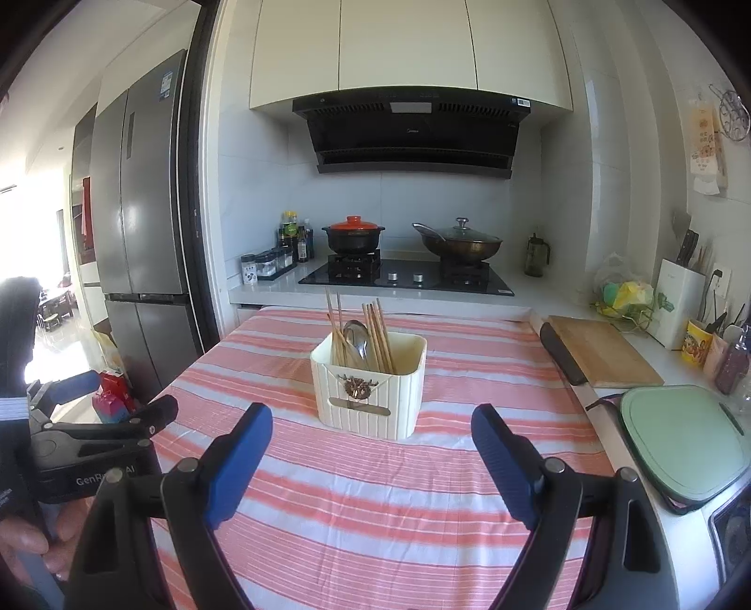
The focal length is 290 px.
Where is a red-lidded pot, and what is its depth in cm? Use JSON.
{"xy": [353, 236], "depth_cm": 105.0}
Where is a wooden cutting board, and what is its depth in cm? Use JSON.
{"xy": [609, 361], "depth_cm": 45.2}
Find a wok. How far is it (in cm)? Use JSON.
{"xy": [460, 244], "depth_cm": 93.0}
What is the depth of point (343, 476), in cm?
35.8
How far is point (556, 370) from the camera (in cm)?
57.1
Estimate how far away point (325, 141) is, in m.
1.070
